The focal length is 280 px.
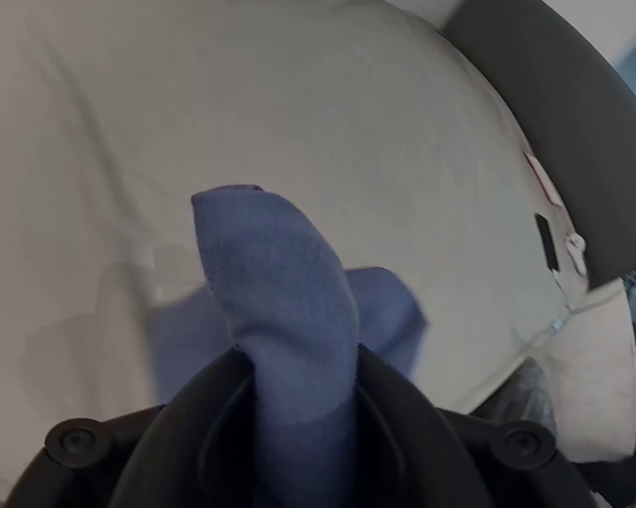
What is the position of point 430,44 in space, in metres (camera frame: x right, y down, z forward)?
(0.489, -0.845, 0.892)

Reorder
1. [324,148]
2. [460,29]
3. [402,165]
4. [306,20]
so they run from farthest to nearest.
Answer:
[460,29] > [306,20] > [402,165] > [324,148]

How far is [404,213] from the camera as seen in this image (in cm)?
41.1

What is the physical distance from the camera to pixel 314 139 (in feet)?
1.261

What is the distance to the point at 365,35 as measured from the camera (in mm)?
638

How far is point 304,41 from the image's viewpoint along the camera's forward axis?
1.602 ft

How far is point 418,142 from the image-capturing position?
50.5 centimetres

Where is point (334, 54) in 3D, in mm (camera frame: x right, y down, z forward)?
(41, -431, 512)

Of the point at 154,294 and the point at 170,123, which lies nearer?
the point at 154,294

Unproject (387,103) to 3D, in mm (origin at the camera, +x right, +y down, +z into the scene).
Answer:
(147, -304, 514)

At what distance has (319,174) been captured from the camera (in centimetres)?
36.4

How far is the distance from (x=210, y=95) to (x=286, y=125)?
12.0cm

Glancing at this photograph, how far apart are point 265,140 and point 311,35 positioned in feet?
1.267

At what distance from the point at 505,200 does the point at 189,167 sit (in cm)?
68.8

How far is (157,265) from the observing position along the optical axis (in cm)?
24.0

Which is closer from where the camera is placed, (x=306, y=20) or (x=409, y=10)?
(x=306, y=20)

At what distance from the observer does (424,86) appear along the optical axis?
64.1cm

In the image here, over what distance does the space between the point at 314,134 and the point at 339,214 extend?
5.18 inches

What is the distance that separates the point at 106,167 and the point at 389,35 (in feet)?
3.018

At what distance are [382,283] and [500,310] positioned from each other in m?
0.284

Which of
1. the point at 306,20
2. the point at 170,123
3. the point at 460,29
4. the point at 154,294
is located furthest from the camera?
the point at 460,29

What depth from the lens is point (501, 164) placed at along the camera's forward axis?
0.676 metres

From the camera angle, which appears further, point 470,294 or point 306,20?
point 306,20
